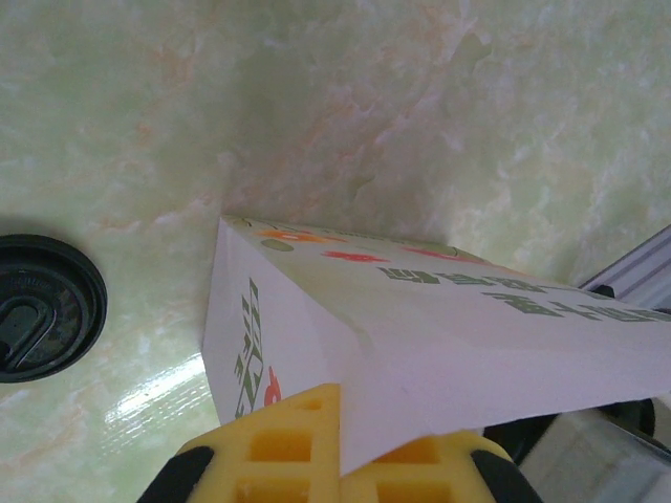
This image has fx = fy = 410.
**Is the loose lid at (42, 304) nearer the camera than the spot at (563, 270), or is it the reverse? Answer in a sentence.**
Looking at the loose lid at (42, 304) and the spot at (563, 270), the camera sits closer to the loose lid at (42, 304).

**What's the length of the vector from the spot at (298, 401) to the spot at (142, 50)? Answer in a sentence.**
The segment joining the spot at (298, 401) and the spot at (142, 50) has a length of 26.6 centimeters.

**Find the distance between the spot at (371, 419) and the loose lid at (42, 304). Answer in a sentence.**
distance from the spot at (371, 419) to the loose lid at (42, 304) is roughly 24.4 centimeters

